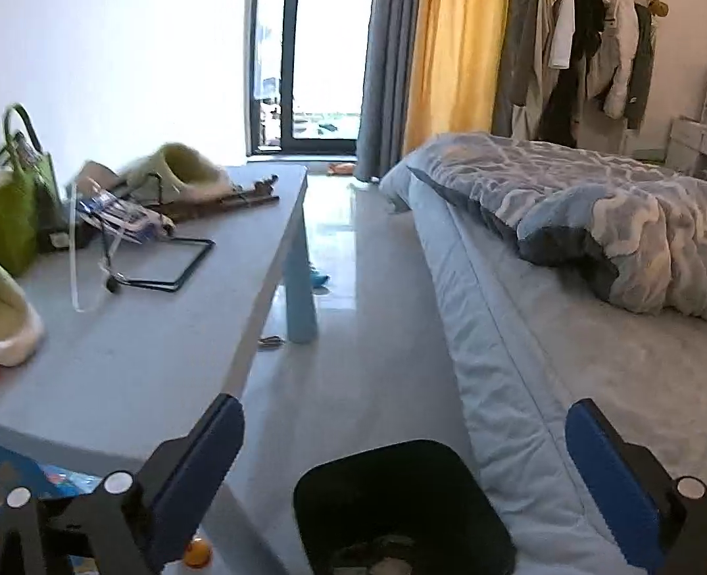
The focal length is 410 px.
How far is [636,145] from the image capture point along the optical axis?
198.7cm

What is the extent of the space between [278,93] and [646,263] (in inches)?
87.20

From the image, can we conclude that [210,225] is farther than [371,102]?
No

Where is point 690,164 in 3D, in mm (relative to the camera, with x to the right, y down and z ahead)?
(2052, -779, 1766)

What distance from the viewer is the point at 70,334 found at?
382 mm

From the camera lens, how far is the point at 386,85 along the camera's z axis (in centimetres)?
178.9

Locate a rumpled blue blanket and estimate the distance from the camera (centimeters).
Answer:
(688, 239), 43.3 centimeters

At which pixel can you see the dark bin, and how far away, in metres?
[399, 515], 0.588 metres

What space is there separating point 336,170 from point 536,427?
2.01 m

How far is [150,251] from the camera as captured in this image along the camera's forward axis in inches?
20.73

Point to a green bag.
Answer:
[4, 216]

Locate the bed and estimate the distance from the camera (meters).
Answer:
[636,377], 0.348 meters

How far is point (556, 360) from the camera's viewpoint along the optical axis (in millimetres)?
409

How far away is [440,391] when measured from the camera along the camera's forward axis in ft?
3.03

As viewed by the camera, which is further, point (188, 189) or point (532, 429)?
point (188, 189)

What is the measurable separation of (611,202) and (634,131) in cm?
194.4

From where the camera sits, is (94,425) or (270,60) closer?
(94,425)

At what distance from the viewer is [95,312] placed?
417 millimetres

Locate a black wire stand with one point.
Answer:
[162, 265]

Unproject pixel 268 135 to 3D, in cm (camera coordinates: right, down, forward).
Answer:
(-54.2, -92.2, 232.8)

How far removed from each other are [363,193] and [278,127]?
766 mm

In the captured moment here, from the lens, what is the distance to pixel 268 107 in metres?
2.21

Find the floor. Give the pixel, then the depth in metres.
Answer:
(366, 350), 1.047 metres
